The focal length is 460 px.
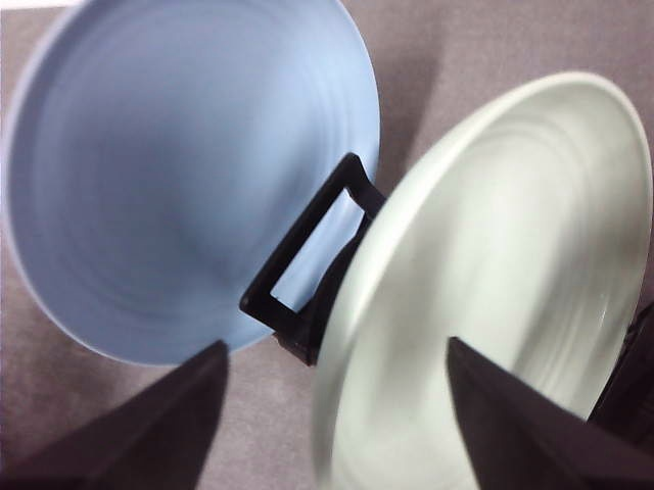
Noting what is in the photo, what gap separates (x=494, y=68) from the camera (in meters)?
0.35

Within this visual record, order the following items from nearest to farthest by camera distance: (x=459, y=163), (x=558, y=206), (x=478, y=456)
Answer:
(x=478, y=456), (x=459, y=163), (x=558, y=206)

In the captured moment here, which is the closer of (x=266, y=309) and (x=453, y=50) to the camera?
(x=266, y=309)

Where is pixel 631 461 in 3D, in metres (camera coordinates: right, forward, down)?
(0.045, 0.070, 0.033)

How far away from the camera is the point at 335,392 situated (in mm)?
115

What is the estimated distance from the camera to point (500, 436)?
0.303 ft

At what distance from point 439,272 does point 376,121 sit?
140 mm

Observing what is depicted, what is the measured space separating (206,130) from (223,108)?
13 millimetres

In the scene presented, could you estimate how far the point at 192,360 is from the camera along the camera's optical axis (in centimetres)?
11.1

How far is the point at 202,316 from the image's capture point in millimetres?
256

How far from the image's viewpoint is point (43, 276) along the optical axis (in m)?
0.18

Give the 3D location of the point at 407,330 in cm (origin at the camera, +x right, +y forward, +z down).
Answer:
(2.5, 16.0, 3.0)

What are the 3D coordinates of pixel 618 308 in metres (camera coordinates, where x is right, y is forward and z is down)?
(0.132, 0.217, 0.030)

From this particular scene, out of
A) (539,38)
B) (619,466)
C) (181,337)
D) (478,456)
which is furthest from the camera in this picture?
(539,38)

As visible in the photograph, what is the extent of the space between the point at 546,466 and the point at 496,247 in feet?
0.41

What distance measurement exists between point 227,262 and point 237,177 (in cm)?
5.1

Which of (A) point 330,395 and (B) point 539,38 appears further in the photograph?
(B) point 539,38

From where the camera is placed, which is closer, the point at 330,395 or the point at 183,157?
the point at 330,395

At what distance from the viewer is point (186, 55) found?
0.661ft

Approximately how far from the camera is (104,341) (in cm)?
20.7

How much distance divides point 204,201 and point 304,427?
149mm

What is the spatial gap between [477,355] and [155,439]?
7.5 centimetres

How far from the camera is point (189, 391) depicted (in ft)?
0.32
